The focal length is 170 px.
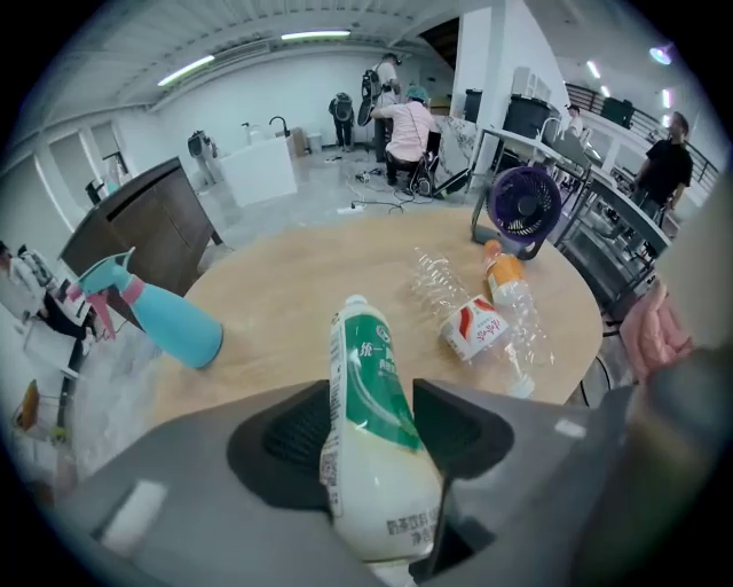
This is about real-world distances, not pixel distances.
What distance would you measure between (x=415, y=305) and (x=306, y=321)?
15.5cm

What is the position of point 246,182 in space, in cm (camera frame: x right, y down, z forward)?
(-123.8, -115.6, 135.3)

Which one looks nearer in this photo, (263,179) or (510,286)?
(510,286)

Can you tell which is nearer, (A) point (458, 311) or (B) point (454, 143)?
(A) point (458, 311)

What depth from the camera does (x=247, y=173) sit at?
129.2cm

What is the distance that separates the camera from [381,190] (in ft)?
5.137

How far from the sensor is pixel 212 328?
195 mm

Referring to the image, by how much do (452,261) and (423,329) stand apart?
0.515 ft

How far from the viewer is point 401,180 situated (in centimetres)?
173.3

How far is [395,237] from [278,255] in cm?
23.3

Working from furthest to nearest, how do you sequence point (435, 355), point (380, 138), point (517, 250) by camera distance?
point (380, 138), point (517, 250), point (435, 355)

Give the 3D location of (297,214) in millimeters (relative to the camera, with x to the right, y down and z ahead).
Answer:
(-588, -671, 1285)

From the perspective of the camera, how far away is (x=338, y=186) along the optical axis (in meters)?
1.658

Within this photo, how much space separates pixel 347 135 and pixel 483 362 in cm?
451.7

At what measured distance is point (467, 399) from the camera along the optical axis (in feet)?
0.208

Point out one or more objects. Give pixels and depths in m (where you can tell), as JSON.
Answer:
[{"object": "orange-labelled bottle", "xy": [504, 279], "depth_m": 0.217}, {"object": "green-and-white bottle", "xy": [378, 448]}]

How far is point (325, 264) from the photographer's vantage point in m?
0.292

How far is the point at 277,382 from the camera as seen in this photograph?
0.181 meters
